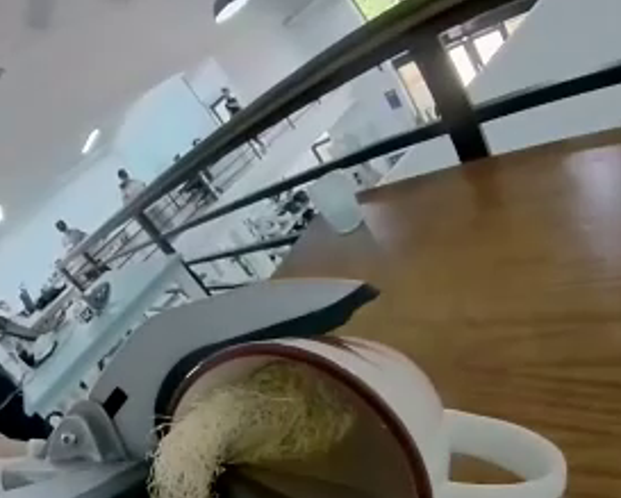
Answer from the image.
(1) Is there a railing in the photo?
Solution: Yes, there is.
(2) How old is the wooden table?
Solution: The photo can't show how old the table is.
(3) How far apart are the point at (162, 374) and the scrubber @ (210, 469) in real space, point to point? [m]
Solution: 0.035
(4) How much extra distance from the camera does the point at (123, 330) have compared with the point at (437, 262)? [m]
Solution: 0.559
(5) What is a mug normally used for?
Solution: Drinking hot drinks.
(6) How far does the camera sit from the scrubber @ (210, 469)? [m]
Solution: 0.081
